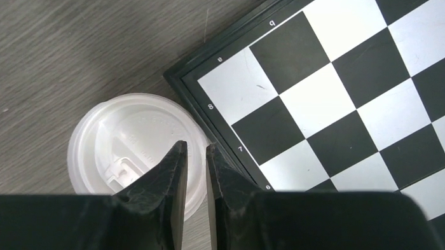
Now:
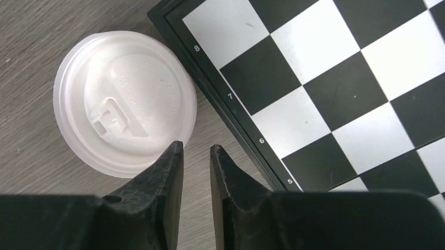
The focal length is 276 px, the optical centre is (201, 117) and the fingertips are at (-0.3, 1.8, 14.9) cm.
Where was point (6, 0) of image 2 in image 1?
[6, 51]
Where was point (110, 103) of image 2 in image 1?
[125, 162]
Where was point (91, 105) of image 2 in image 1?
[104, 165]
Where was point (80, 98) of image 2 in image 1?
[92, 155]
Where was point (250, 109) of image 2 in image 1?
[259, 160]
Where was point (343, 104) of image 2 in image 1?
[340, 154]
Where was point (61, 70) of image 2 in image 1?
[74, 129]
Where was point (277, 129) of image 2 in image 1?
[282, 176]
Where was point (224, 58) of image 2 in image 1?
[236, 115]
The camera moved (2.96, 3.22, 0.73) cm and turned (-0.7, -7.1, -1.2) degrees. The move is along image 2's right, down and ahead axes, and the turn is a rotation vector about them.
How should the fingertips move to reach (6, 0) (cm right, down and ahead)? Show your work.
In image 1: (6, 51)
Lens distortion: small
With the camera's turn undone = (6, 51) rotated by (0.7, 7.1, 1.2) degrees = (54, 49)
Shift in y = 49 - 0 = 49 px
Pixels from centre = 49 - 117 = -68 px
Depth = (focal length * move down - pixels from centre * move ahead) / shift = (276 * 3.22 - (-68) * 0.73) / 49 = (888.72 - (-49.64)) / 49 = 938.36 / 49 = 19.2 cm
Right of the camera ~ -13.8 cm
Down from the camera ~ -8.3 cm
Offset = (right, down, depth) - fingertips = (-13.8, -8.3, 19.2) - (-0.3, 1.8, 14.9) = (-13.5, -10.1, 4.3) cm
Between the fingers? no
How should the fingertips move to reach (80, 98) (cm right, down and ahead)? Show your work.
In image 1: (92, 155)
Lens distortion: small
With the camera's turn undone = (92, 155) rotated by (0.7, 7.1, 1.2) degrees = (129, 148)
Shift in y = 148 - 98 = 50 px
Pixels from centre = 148 - 117 = 31 px
Depth = (focal length * move down - pixels from centre * move ahead) / shift = (276 * 3.22 - 31 * 0.73) / 50 = (888.72 - 22.63) / 50 = 866.09 / 50 = 17.3 cm
Right of the camera = (x - centre x) * depth / focal length = (80 - 201) * 17.3 / 276 = -7.6 cm
Down from the camera = (y - centre y) * depth / focal length = (98 - 117) * 17.3 / 276 = -1.2 cm
Offset = (right, down, depth) - fingertips = (-7.6, -1.2, 17.3) - (-0.3, 1.8, 14.9) = (-7.3, -3.0, 2.4) cm
Between the fingers? no
